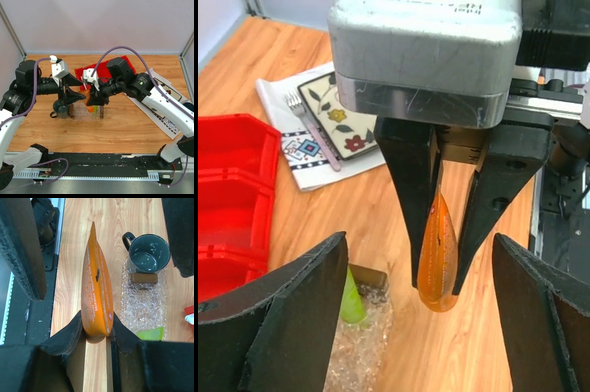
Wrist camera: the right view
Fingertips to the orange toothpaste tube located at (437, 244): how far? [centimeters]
0.9 cm
